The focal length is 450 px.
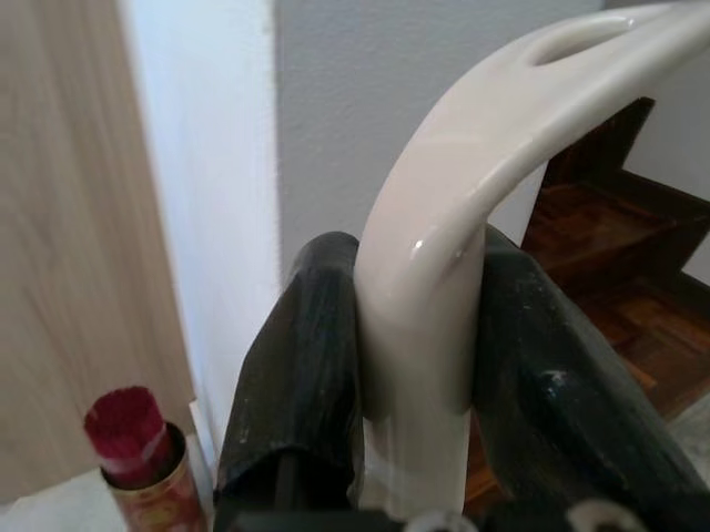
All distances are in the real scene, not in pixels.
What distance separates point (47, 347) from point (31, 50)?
41.8 centimetres

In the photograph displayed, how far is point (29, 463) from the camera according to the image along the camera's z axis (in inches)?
30.45

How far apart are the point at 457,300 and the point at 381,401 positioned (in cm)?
2.1

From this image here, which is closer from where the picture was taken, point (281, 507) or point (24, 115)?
point (281, 507)

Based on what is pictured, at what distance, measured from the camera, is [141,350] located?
0.750 m

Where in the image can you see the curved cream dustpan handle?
(499, 100)

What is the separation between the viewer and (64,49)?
1.549 ft

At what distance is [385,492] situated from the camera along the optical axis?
8.0 centimetres

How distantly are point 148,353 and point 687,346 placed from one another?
1.052 meters

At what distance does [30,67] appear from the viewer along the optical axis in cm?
46.6

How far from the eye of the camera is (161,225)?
2.103 ft

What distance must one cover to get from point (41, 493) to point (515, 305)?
102.5 cm

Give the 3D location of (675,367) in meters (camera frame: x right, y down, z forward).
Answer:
(0.621, 0.211, 0.873)

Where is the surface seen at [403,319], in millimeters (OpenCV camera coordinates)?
(7, 9, 63)

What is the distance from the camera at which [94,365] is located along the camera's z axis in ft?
2.366

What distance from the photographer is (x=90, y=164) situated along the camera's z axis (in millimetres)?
550

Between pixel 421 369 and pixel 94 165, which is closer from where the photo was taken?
pixel 421 369

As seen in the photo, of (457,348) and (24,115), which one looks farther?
(24,115)
